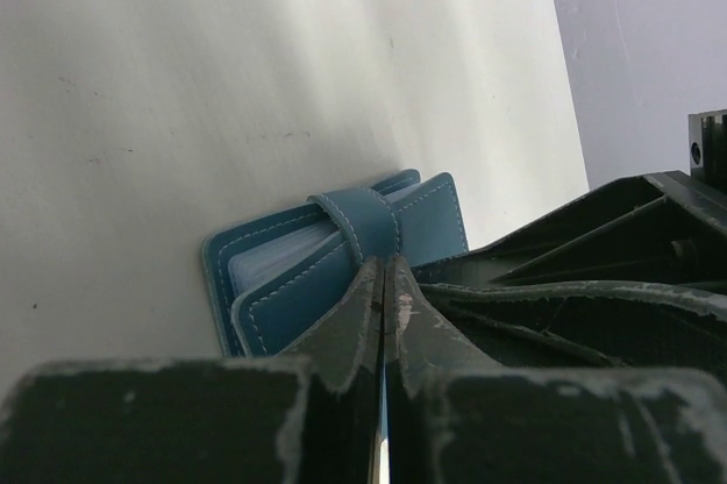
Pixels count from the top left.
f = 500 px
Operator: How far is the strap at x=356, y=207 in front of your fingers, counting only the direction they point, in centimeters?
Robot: 1.6 cm.
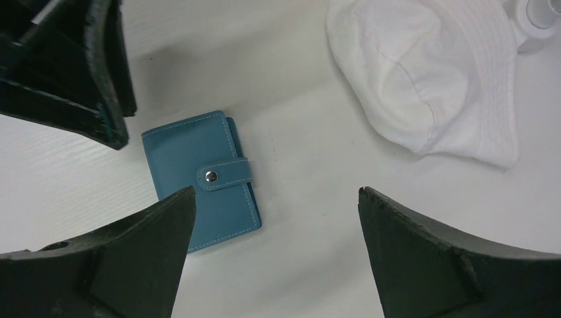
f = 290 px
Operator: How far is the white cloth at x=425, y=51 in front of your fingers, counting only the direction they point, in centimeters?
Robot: 15.7 cm.
